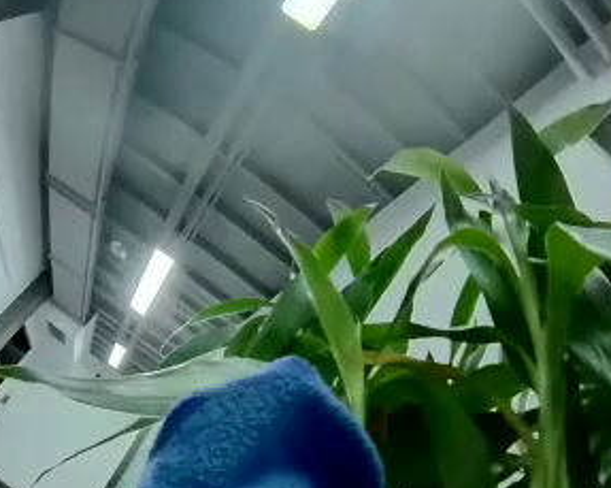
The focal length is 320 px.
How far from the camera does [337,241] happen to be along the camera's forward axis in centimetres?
43.0

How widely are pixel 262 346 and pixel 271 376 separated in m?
0.17

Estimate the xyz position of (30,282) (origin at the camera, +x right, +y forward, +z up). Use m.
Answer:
(-3.777, 3.425, -0.312)

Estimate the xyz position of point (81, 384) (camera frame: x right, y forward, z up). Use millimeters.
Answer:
(-107, 119, -65)

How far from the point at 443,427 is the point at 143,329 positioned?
461.9cm

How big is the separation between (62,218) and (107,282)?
136.7 cm

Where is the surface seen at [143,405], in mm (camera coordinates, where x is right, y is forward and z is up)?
(-79, 132, -80)

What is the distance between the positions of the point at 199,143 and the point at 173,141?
215mm

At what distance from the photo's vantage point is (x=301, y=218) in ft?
8.01

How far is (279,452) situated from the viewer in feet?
0.26

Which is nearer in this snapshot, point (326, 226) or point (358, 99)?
point (358, 99)

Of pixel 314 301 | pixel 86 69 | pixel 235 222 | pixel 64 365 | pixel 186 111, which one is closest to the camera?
pixel 314 301

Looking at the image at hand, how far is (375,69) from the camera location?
5.881ft

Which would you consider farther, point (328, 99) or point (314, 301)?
point (328, 99)

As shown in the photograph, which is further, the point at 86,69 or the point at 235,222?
the point at 235,222

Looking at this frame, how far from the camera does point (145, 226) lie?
288.8 cm

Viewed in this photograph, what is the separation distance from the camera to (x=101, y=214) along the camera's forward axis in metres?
2.51

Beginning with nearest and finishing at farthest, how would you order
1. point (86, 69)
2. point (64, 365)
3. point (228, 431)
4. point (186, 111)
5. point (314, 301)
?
point (228, 431)
point (314, 301)
point (86, 69)
point (186, 111)
point (64, 365)

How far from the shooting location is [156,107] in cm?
217.3

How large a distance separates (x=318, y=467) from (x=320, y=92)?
207.3 centimetres

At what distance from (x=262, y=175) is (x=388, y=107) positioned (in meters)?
0.92

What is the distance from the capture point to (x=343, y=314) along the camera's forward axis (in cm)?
22.1

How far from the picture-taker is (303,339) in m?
0.27
